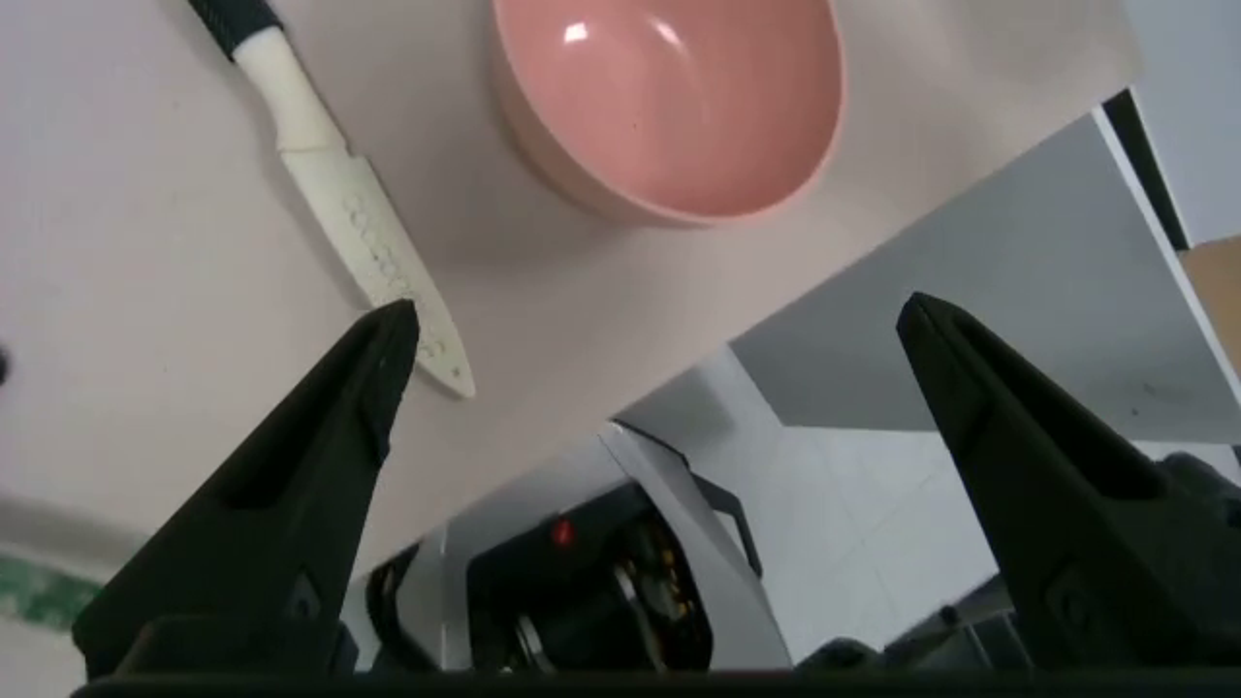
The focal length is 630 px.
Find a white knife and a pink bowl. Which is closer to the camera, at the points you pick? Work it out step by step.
White knife: at (350, 214), depth ≈ 23.9 cm
Pink bowl: at (668, 88), depth ≈ 29.2 cm
Depths: 23.9 < 29.2
Closer: white knife
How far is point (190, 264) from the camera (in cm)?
22.0
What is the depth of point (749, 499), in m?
1.205
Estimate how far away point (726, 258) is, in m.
0.314
